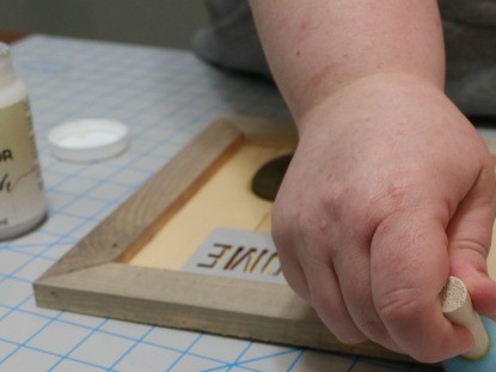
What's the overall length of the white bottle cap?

It measures roughly 0.053 m.

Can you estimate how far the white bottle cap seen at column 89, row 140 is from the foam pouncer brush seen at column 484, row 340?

Roughly 0.381 m.

